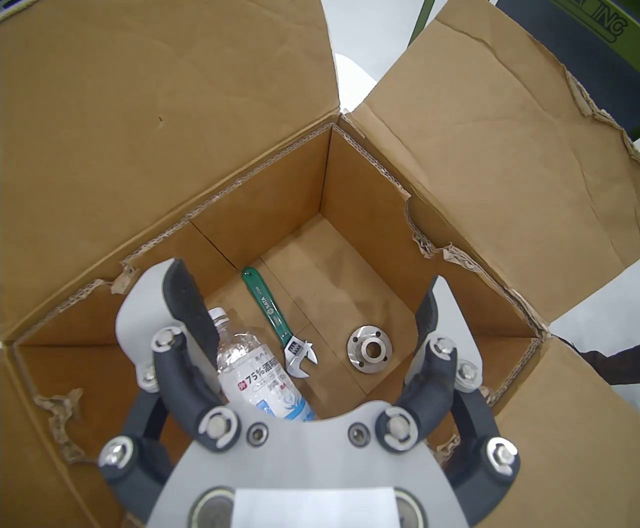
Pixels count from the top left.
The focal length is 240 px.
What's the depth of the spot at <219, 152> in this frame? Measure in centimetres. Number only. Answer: 16.1
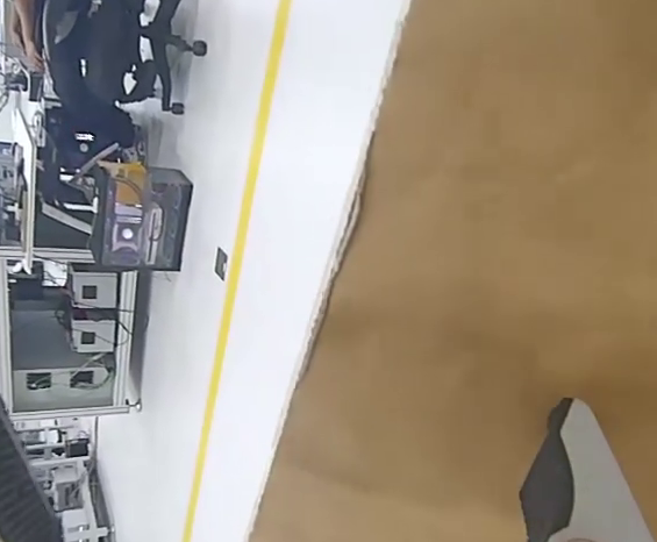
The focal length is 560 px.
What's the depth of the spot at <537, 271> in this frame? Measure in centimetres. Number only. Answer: 11.8
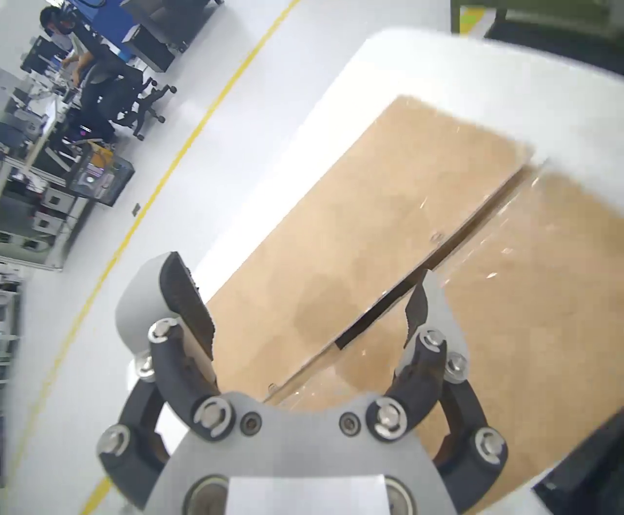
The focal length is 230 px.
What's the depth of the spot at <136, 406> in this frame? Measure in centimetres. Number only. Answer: 7.2
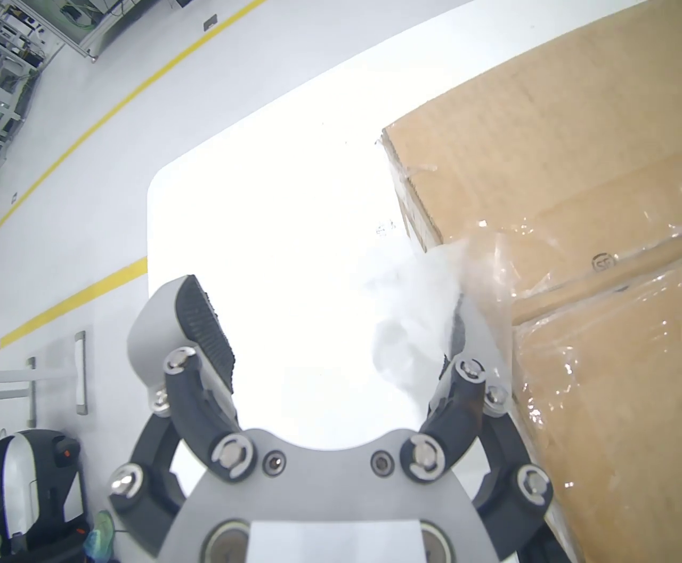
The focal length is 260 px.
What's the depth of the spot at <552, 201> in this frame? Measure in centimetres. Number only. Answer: 10.9
